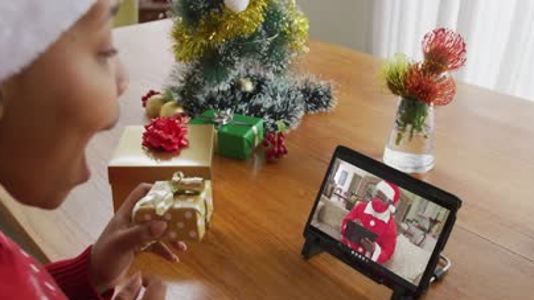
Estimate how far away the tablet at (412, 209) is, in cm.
73.2
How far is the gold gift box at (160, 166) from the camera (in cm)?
86.7
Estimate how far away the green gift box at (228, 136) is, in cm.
103.2
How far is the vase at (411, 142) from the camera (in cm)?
97.3
